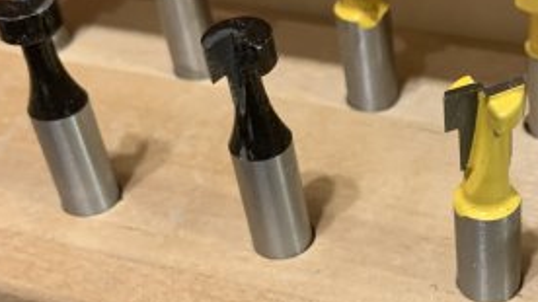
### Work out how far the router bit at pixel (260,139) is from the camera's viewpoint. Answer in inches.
approximately 11.8 inches

